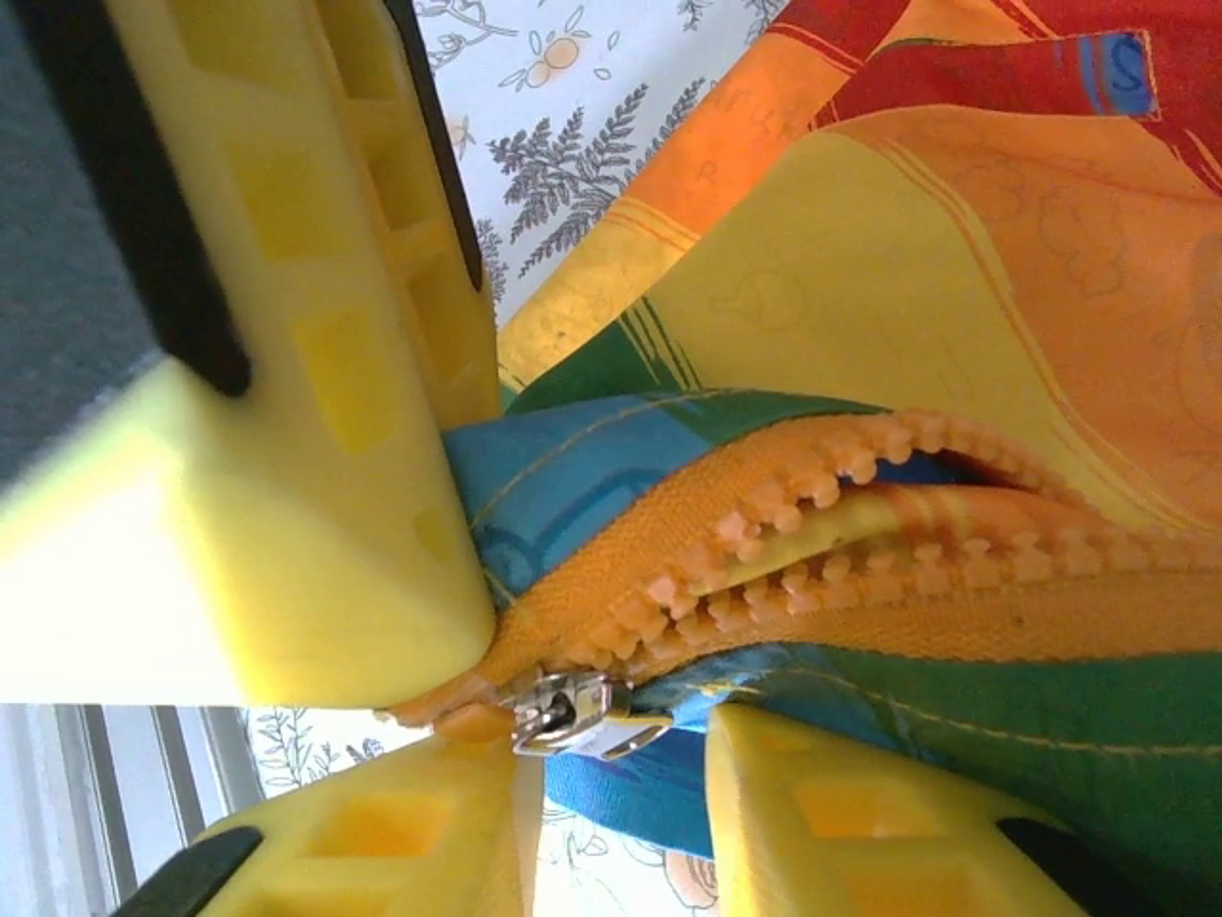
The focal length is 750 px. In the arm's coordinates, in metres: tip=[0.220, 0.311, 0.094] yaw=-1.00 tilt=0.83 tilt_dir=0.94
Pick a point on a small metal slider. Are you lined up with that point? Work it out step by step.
Small metal slider: pixel (569, 717)
Going straight down, the gripper lands at: (687, 733)
Offset right in the picture ≈ 0.005 m (measured in the arm's xy plane; from this camera angle, the point appears left of the landing spot)
Offset up in the picture ≈ 0.004 m
Picture right, in the arm's axes = (cos(yaw), sin(yaw)) = (cos(-1.00), sin(-1.00)) = (0.540, -0.841)
Picture up, in the arm's axes = (-sin(yaw), cos(yaw)) = (0.841, 0.540)
Move = offset right × picture right + offset up × picture up = 0.005 × (0.540, -0.841) + 0.004 × (0.841, 0.540) = (0.006, -0.002) m
Target = tip + move = (0.220, 0.311) + (0.006, -0.002) = (0.226, 0.309) m
Distance to move = √(0.006² + (-0.002)²) = 0.006 m
Lined up (within 0.02 m)? 0.006 < 0.02, so yes
